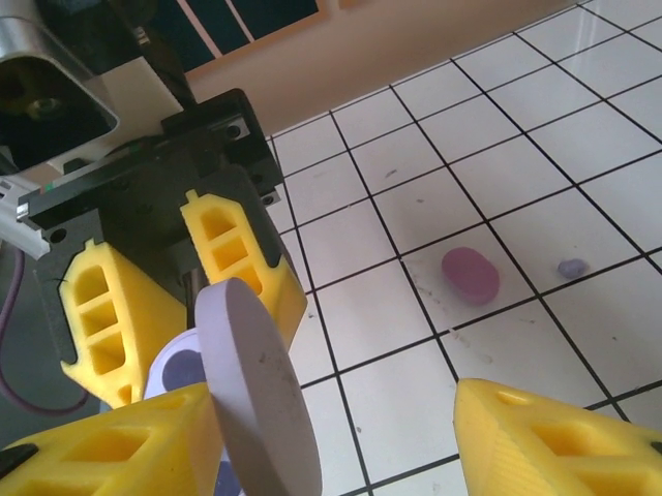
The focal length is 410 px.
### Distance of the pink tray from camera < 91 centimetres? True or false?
Not in the image

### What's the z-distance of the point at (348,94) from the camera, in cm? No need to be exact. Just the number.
65

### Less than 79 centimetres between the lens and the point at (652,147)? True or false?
True

